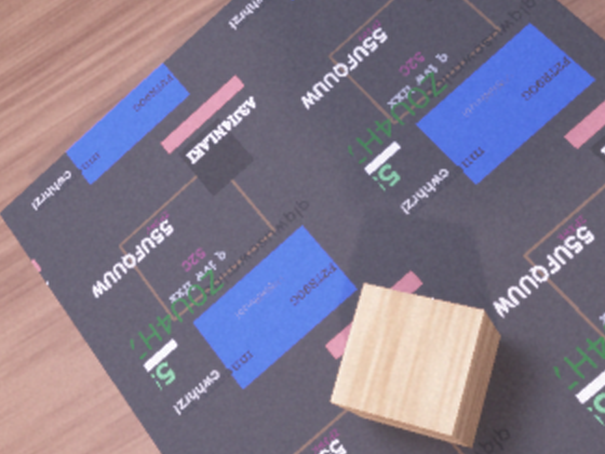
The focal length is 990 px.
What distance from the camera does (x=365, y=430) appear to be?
0.230m

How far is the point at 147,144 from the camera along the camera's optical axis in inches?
10.75

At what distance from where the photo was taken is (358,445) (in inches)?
9.03

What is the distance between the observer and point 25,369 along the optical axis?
0.288 metres

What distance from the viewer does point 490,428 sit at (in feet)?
0.726

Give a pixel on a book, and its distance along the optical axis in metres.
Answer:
(602, 278), 0.224 metres

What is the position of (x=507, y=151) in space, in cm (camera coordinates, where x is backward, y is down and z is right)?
(-24.0, -1.8, 4.9)

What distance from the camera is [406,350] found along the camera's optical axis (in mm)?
206

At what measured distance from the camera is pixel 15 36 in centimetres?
32.7

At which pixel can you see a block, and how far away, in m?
(417, 363), 0.204 m

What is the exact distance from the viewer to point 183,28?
30.7 cm

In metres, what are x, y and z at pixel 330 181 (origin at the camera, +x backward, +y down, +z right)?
(-0.252, -0.012, 0.007)
